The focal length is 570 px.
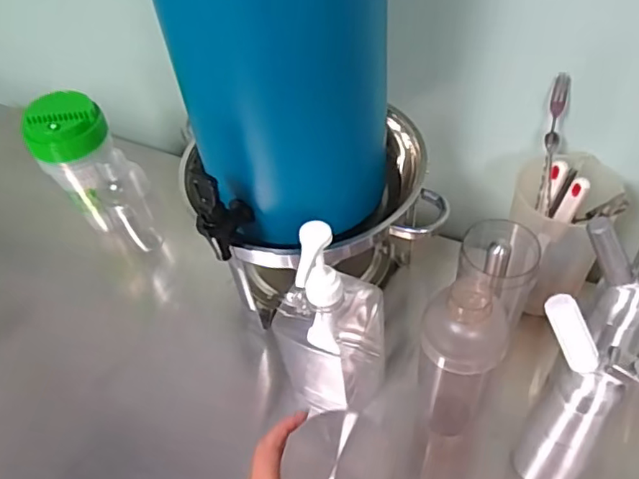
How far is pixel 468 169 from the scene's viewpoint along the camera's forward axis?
0.908m

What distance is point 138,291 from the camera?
117.7 cm

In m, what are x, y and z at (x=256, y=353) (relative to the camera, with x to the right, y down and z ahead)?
(-0.103, 0.187, 0.933)

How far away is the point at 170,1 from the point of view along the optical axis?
545 mm

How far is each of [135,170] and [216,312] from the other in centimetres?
25.8

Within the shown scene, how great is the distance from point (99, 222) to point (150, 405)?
0.367m

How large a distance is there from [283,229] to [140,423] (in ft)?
1.203

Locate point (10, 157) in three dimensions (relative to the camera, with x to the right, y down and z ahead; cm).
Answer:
(-70.3, -18.6, 129.7)

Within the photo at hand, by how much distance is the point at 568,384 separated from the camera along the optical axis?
1.787 feet

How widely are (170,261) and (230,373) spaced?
10.34 inches

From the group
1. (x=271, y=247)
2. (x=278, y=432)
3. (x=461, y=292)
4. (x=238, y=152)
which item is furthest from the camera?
(x=271, y=247)

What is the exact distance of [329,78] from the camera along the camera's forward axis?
1.996 ft

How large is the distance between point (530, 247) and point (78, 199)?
28.61 inches

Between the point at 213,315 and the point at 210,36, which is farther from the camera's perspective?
the point at 213,315

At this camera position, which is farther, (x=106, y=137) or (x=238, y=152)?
(x=106, y=137)

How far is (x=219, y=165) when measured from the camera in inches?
26.51

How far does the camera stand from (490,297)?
550mm

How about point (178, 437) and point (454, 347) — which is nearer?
point (454, 347)

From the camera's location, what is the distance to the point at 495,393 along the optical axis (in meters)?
0.863

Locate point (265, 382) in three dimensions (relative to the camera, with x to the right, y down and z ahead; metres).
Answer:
(-0.089, 0.235, 0.938)

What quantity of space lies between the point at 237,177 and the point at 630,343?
47.7 centimetres

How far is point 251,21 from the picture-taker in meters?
0.564

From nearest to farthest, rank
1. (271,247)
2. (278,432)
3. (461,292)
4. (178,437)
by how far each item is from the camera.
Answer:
(278,432)
(461,292)
(271,247)
(178,437)
